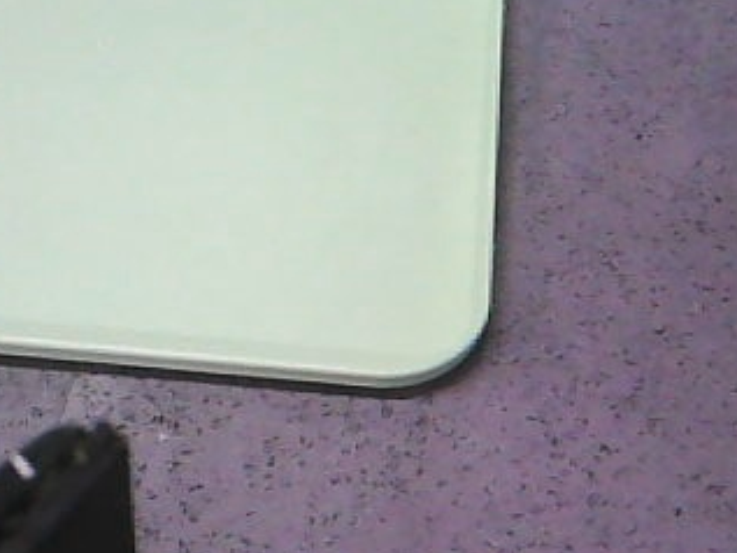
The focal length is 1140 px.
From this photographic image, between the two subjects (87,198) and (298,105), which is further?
(298,105)

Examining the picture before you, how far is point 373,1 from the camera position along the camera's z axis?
502 mm

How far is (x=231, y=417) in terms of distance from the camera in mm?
355

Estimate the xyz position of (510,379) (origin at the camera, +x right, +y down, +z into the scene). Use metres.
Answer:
(0.045, 0.033, 0.364)

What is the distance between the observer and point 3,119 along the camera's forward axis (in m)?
0.441

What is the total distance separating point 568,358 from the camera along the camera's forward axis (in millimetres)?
370

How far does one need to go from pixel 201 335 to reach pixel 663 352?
0.150 meters

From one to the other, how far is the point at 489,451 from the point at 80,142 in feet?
0.645

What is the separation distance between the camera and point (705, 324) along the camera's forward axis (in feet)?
1.250

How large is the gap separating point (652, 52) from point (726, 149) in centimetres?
6.7

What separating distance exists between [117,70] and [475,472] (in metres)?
0.228

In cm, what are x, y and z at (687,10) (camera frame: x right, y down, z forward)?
(14.5, -12.1, 50.7)

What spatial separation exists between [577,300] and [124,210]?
16.2 centimetres

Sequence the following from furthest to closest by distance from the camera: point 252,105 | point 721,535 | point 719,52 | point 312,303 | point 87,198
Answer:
point 719,52 → point 252,105 → point 87,198 → point 312,303 → point 721,535

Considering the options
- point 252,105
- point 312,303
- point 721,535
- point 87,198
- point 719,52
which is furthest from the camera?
point 719,52

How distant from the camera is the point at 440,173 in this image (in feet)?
1.398

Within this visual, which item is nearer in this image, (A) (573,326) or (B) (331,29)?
(A) (573,326)

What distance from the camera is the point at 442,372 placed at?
1.193ft

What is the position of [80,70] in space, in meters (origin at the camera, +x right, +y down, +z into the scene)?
(-0.115, -0.082, 0.462)

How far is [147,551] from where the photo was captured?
1.067 feet

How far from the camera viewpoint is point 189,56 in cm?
47.0

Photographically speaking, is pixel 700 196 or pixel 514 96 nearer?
pixel 700 196

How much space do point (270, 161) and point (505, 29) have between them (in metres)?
0.134
